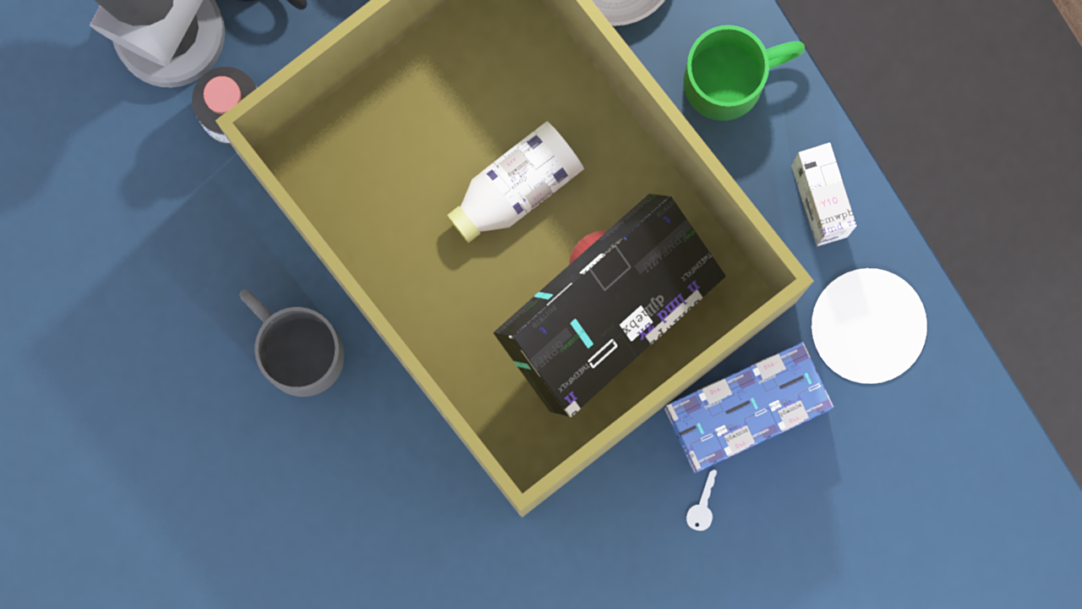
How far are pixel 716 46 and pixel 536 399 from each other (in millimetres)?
344

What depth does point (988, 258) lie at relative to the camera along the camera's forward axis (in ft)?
12.952

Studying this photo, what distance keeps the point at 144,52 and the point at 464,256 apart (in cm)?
34.8

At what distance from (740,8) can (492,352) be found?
14.54 inches

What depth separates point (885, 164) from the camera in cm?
395.6

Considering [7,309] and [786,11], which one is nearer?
[7,309]

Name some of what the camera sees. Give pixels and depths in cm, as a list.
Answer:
- coaster [869, 326]: 321.8 cm
- box [609, 304]: 311.4 cm

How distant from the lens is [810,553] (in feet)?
10.520

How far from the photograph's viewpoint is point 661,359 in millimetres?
3217

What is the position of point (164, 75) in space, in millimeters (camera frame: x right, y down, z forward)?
(-323, -196, 3205)

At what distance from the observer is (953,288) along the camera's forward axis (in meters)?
3.225

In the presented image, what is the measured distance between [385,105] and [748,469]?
1.459 ft

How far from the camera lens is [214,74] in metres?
3.149

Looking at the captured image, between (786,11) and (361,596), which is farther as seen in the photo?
(786,11)

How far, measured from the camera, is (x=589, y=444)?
2.994 metres

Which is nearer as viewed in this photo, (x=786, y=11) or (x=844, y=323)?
(x=844, y=323)

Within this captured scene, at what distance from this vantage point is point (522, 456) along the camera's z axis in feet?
10.533

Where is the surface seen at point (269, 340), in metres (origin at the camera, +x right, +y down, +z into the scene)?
(-0.234, 0.031, 3.217)
